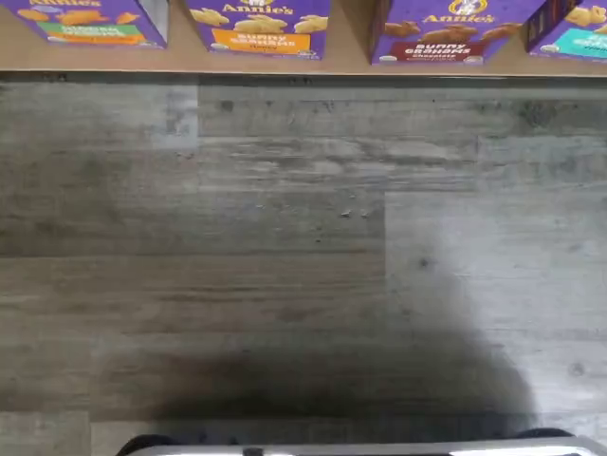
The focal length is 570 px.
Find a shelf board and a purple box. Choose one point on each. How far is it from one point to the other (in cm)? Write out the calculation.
Shelf board: at (24, 51), depth ≈ 67.9 cm
Purple box: at (268, 28), depth ≈ 59.3 cm
Offset in the image plane ≈ 29.5 cm
Depth offset = 67.9 − 59.3 = 8.6 cm
Straight-line distance = √(offset in the image plane² + depth offset²) = √(29.5² + 8.6²) = 30.7 cm
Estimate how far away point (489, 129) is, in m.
0.77
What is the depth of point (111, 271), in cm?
75.1
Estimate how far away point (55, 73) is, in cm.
75.3
